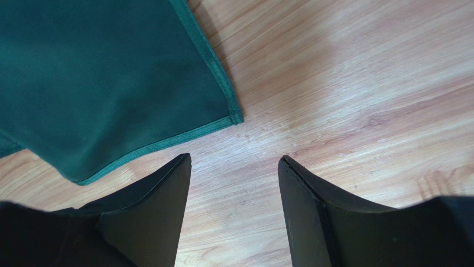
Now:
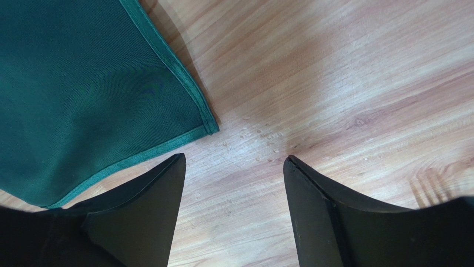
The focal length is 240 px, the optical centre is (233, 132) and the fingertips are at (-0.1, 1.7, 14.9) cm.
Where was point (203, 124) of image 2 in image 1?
[229, 115]
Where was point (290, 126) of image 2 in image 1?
[309, 122]
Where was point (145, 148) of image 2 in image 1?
[173, 134]
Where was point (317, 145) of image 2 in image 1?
[332, 141]
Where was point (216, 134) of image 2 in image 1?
[240, 125]
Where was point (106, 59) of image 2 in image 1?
[152, 49]
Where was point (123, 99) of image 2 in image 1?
[161, 87]
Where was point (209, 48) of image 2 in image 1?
[242, 46]
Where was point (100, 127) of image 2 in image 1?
[138, 110]
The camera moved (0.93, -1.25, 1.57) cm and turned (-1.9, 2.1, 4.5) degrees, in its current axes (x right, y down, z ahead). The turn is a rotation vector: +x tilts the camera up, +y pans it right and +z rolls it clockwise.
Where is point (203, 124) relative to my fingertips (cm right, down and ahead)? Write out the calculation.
Match in image 1: (229, 115)
Lens distortion: small
Corrected for the turn = (229, 115) rotated by (1.9, -2.1, -4.5) degrees = (219, 108)
Parallax in x = 219 - 203 = 16 px
Pixels from centre = 219 - 233 = -14 px
Depth = (focal length * move right - pixels from centre * move ahead) / parallax = (240 * 0.93 - (-14) * 1.57) / 16 = (223.2 - (-21.98)) / 16 = 245.18 / 16 = 15.3 cm
Right of the camera = (x - centre x) * depth / focal length = (203 - 233) * 15.3 / 240 = -1.9 cm
Down from the camera = (y - centre y) * depth / focal length = (124 - 132) * 15.3 / 240 = -0.5 cm
Offset = (right, down, depth) - fingertips = (-1.9, -0.5, 15.3) - (-0.1, 1.7, 14.9) = (-1.8, -2.2, 0.4) cm
Would the fingertips close on that exact spot? no
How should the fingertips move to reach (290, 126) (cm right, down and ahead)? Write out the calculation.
Match in image 1: (309, 122)
Lens distortion: small
Corrected for the turn = (309, 122) rotated by (1.9, -2.1, -4.5) degrees = (298, 109)
Parallax in y = 109 - 126 = -17 px
Pixels from centre = 109 - 132 = -23 px
Depth = (focal length * move down - pixels from centre * move ahead) / parallax = (240 * (-1.25) - (-23) * 1.57) / (-17) = (-300 - (-36.11)) / (-17) = -263.89 / (-17) = 15.5 cm
Right of the camera = (x - centre x) * depth / focal length = (290 - 233) * 15.5 / 240 = 3.7 cm
Down from the camera = (y - centre y) * depth / focal length = (126 - 132) * 15.5 / 240 = -0.4 cm
Offset = (right, down, depth) - fingertips = (3.7, -0.4, 15.5) - (-0.1, 1.7, 14.9) = (3.8, -2.1, 0.6) cm
Would the fingertips close on that exact spot? no
